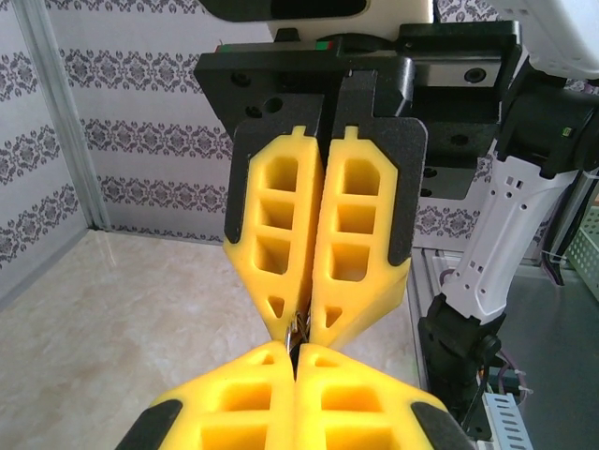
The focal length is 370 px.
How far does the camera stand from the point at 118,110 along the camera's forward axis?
0.751 meters

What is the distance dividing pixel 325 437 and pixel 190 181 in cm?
80.7

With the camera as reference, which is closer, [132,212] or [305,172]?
[305,172]

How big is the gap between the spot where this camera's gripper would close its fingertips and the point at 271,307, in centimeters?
1.8

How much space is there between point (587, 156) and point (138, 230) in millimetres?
881

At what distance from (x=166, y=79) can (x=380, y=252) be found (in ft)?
2.356

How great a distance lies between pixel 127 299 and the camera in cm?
66.3

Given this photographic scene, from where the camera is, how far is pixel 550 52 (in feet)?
0.897

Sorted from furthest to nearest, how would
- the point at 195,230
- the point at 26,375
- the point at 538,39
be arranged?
the point at 195,230 > the point at 26,375 > the point at 538,39

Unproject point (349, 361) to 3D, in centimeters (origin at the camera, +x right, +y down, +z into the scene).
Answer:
(1.2, 2.9, 8.1)

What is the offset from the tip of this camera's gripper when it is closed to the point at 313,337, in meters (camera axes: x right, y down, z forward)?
(0.005, -0.004, 0.008)

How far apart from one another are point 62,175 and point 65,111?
13.9 centimetres

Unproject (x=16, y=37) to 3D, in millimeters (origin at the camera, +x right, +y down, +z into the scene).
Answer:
(-498, -343, 655)

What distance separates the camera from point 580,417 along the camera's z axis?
49.0cm

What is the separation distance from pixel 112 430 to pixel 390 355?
402 mm

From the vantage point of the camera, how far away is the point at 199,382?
7.1 cm

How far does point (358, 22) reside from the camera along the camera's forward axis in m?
0.118

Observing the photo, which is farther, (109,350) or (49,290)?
(49,290)

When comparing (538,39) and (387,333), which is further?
(387,333)

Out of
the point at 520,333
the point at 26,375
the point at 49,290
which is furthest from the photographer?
the point at 49,290

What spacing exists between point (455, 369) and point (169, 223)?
2.240 feet

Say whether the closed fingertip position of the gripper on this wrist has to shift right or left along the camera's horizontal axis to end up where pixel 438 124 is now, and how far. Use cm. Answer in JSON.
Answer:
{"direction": "right", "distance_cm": 4.8}

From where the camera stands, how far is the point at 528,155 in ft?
1.196

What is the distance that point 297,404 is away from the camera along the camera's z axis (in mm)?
64

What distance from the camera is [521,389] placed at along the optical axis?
52.0 centimetres

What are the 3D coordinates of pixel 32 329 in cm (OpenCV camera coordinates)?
(-43.2, 16.8, 60.2)

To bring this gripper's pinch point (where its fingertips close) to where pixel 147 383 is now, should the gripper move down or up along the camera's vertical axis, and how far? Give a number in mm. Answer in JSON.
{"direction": "down", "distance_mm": 189}
